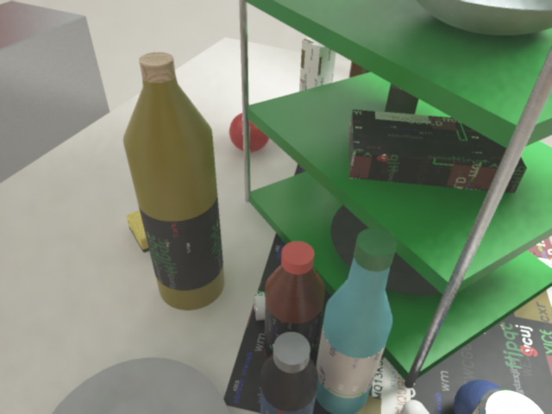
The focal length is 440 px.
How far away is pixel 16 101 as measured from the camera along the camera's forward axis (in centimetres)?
133.7

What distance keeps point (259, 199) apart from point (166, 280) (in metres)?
0.23

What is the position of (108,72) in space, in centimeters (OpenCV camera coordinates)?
(-96.1, -76.8, 251.3)

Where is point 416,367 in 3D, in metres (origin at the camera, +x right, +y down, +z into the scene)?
(0.147, 0.168, 0.460)

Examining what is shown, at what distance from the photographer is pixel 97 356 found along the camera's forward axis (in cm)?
50.9

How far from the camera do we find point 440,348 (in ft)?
1.66

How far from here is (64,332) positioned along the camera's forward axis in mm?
532

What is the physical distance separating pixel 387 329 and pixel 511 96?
0.684ft

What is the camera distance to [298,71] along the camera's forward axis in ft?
3.66

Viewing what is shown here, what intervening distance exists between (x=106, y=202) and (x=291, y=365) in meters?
0.48

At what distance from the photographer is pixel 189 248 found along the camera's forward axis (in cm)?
48.9

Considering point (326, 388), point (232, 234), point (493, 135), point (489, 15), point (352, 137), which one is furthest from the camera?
point (232, 234)

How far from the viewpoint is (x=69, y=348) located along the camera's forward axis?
516 millimetres

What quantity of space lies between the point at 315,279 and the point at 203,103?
0.66 m

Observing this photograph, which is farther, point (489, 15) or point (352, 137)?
point (352, 137)

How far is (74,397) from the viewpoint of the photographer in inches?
18.05

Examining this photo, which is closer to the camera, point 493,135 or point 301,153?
point 493,135

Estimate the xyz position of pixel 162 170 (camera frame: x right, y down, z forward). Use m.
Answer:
(-0.107, -0.035, 0.415)

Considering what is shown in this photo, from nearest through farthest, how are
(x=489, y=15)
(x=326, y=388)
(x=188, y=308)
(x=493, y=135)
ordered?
(x=493, y=135), (x=489, y=15), (x=326, y=388), (x=188, y=308)

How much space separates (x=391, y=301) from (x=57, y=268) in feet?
1.48

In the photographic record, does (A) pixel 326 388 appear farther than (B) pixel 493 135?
Yes

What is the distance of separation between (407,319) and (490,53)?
1.035 feet

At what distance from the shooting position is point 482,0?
463mm
